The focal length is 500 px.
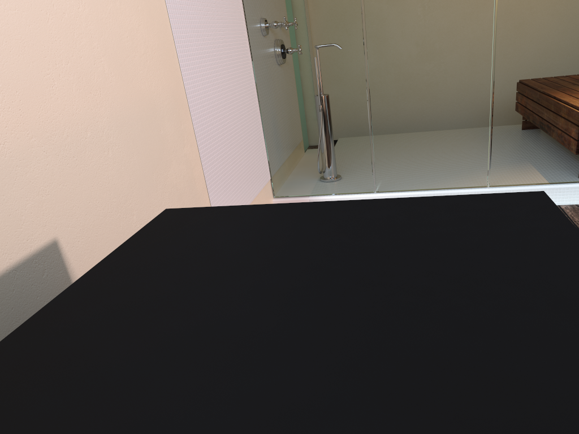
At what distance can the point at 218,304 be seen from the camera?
70 cm

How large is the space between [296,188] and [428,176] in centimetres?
84

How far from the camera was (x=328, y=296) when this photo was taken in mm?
683

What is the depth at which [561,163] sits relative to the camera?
9.52 feet

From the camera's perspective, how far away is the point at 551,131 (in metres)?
2.84

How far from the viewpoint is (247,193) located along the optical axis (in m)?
2.79

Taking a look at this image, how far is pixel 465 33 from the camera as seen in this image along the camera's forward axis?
2.72 meters

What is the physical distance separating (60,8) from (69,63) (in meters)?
0.14

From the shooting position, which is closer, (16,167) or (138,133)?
(16,167)

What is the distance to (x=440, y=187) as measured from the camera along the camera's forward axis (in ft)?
10.2

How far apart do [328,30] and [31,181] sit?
2.14 metres

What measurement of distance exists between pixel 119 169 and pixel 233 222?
2.28 ft

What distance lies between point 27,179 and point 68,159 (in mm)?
167

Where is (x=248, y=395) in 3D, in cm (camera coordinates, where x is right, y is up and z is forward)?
(-4, -16, 52)

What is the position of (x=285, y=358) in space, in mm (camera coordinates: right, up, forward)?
(-5, -137, 567)

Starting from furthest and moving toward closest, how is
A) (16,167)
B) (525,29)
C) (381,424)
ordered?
(525,29) > (16,167) > (381,424)

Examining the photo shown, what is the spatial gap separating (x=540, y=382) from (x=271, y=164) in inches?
112

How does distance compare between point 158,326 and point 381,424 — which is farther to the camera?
point 158,326

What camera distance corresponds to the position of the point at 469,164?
3.00 metres

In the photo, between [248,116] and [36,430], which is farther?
[248,116]

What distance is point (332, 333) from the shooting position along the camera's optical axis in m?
0.60

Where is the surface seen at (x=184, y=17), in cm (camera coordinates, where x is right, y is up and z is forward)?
(-44, 91, 208)

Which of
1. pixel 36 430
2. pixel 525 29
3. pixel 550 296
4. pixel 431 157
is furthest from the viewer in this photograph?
pixel 431 157
